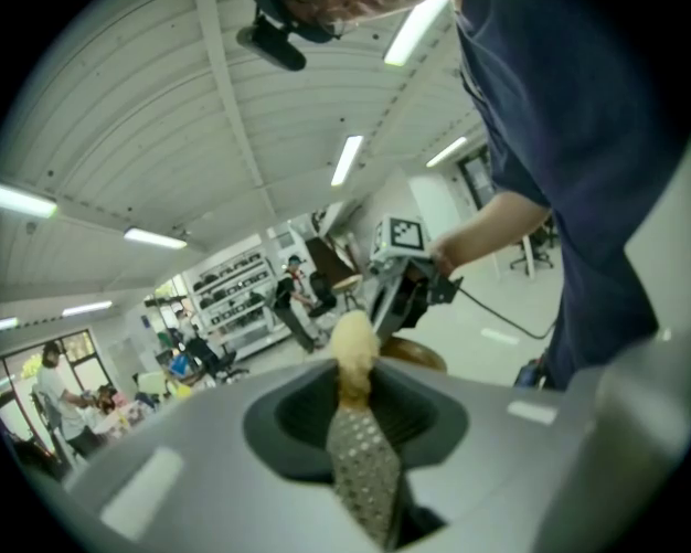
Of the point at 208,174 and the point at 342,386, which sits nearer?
the point at 342,386

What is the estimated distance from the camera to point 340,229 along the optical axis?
554.8 cm

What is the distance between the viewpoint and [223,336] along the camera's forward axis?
3.021 metres

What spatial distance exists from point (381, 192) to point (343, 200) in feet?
3.570

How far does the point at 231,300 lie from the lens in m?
3.099

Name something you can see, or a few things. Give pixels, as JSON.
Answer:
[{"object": "yellow sponge", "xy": [354, 339]}]

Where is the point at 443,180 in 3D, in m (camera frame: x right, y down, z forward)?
(2.584, -2.576, 3.682)

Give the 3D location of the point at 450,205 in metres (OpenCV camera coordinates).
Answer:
(2.717, -1.843, 3.680)

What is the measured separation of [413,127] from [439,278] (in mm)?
3281

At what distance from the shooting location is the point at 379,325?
207mm

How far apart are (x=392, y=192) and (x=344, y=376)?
456.7 centimetres

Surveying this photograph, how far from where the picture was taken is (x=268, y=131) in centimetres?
140.6

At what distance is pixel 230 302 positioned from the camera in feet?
10.121

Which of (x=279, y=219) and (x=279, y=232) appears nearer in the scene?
(x=279, y=219)

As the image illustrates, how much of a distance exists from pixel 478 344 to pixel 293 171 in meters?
3.245

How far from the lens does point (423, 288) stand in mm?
229

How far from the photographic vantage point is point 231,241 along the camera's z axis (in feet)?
10.850
